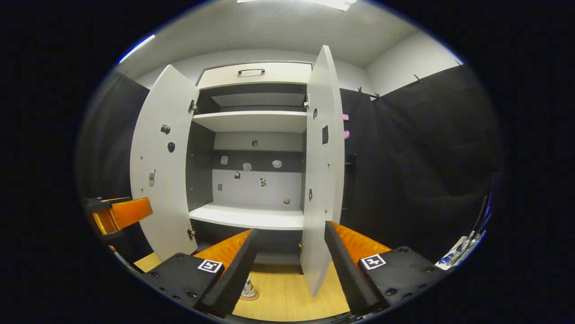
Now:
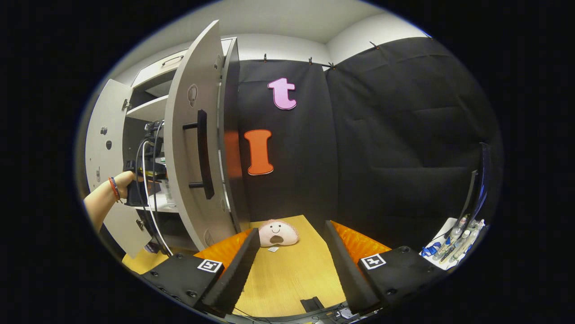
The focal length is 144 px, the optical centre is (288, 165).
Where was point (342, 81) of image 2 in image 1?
[387, 114]
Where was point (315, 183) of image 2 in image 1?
[358, 208]
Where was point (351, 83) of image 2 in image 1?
[396, 118]
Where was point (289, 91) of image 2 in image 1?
[344, 121]
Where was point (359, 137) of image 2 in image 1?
[400, 169]
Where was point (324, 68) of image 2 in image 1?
[371, 99]
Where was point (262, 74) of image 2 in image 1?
hidden
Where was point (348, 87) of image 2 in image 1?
[393, 121]
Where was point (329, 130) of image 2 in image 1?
[375, 161]
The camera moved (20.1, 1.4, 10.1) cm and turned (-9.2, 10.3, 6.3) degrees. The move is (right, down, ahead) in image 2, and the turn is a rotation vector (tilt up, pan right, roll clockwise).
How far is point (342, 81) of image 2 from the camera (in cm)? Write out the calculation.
In image 1: (387, 114)
Lens distortion: too large to triangulate
Estimated depth ≈ 90.3 cm
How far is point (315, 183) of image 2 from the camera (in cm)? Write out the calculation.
In image 1: (358, 208)
Lens distortion: too large to triangulate
Estimated depth ≈ 103.2 cm
